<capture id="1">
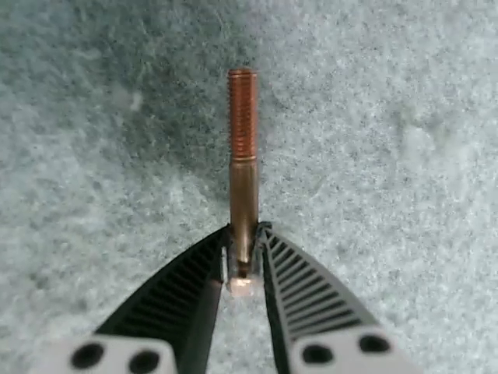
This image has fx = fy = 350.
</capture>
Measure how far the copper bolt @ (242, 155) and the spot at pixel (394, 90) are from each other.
99 millimetres

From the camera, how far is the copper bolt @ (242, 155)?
119 millimetres

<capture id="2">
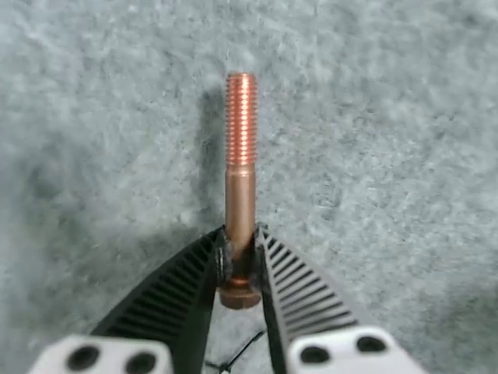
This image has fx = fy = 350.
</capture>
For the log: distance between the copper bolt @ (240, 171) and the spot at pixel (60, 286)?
106 millimetres

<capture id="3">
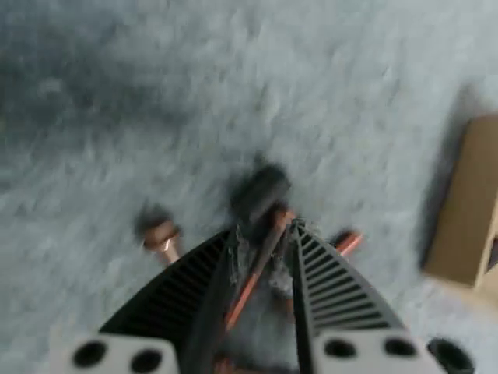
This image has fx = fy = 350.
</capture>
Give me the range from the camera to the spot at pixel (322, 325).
78 millimetres

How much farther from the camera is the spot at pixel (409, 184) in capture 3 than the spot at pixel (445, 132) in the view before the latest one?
134 millimetres

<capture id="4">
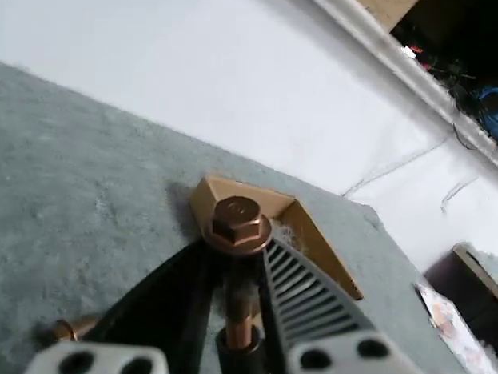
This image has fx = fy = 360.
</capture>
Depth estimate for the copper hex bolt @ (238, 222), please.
112 millimetres

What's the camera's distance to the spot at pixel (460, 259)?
1184 millimetres

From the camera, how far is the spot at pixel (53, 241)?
250 millimetres

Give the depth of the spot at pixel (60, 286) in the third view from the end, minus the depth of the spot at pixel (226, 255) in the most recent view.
46 millimetres

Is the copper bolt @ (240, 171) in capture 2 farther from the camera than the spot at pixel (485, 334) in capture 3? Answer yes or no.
no

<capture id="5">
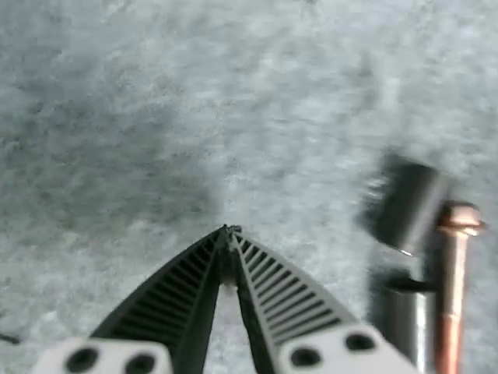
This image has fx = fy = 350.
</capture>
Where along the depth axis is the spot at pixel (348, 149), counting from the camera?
141 millimetres

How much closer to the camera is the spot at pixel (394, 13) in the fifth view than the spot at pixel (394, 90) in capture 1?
35 millimetres

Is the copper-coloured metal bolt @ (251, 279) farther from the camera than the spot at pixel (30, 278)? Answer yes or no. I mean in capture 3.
yes

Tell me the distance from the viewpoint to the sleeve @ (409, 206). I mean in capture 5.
132 millimetres

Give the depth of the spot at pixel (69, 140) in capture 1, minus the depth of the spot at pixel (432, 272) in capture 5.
-22 millimetres

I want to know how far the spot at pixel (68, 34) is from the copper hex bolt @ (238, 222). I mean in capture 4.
366 millimetres

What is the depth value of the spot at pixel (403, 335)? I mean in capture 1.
190 millimetres

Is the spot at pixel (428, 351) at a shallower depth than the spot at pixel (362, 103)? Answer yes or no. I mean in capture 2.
no

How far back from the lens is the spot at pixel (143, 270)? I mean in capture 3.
170 millimetres

